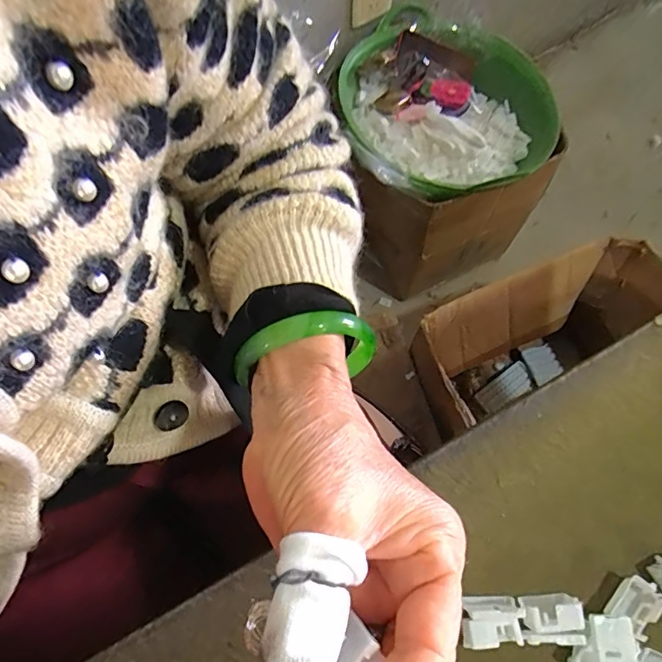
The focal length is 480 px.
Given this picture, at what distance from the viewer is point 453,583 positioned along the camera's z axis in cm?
15.8

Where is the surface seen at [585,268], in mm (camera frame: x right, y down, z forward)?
(425, -102, 835)

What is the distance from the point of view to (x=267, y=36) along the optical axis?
10.03 inches

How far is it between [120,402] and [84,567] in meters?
0.16

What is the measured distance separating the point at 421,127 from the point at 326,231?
0.72 m

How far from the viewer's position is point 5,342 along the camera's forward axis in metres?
0.17

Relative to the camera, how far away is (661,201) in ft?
4.07

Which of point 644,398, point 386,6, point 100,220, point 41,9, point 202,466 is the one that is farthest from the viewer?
point 386,6

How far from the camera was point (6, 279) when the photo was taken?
0.16 m

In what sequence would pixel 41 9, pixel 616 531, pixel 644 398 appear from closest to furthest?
1. pixel 41 9
2. pixel 616 531
3. pixel 644 398

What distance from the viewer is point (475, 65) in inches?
37.72

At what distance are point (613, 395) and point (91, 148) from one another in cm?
30.0

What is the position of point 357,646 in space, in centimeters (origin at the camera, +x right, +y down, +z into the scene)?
(0.9, 10.6, 15.7)

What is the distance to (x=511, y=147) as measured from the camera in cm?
91.6

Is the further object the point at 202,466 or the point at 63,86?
the point at 202,466

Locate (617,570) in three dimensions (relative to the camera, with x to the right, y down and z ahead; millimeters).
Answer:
(152, 128, 255)

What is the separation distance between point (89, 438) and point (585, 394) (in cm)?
27.8

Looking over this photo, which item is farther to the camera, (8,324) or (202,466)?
(202,466)

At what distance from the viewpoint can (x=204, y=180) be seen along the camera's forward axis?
0.914 feet

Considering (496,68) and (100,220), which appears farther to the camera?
(496,68)

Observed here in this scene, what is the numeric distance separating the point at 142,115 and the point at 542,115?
0.89 meters

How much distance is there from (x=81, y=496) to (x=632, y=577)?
0.993 ft

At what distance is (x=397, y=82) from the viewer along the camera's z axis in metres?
0.94
